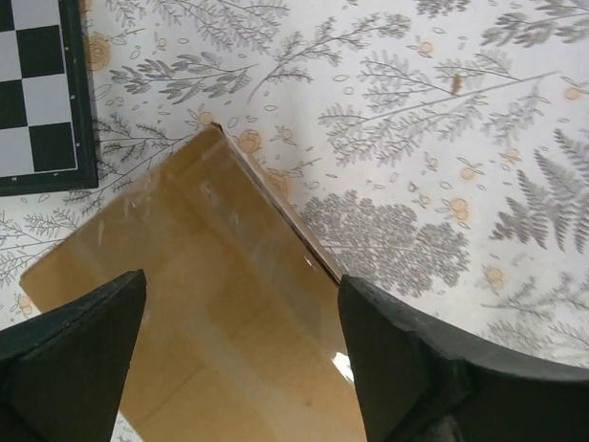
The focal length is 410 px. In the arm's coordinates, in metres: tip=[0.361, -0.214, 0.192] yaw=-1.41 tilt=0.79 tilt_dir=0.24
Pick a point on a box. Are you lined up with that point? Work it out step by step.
Box: pixel (241, 392)
Where the gripper would land, going straight down: (242, 276)
Offset right in the picture ≈ -0.001 m
Offset up in the picture ≈ -0.049 m
Picture right, in the arm's axes = (cos(yaw), sin(yaw)) = (cos(-1.41), sin(-1.41)) = (0.160, -0.987)
Picture up, in the arm's axes = (-sin(yaw), cos(yaw)) = (0.987, 0.160)
Move = offset right · picture right + offset up · picture up = -0.001 · (0.160, -0.987) + (-0.049) · (0.987, 0.160) = (-0.049, -0.007) m
New position = tip + move = (0.361, -0.214) + (-0.049, -0.007) = (0.312, -0.221) m
Length of the move = √((-0.049)² + (-0.007)²) = 0.049 m
Lined up (within 0.02 m)? 0.049 ≥ 0.02, so no
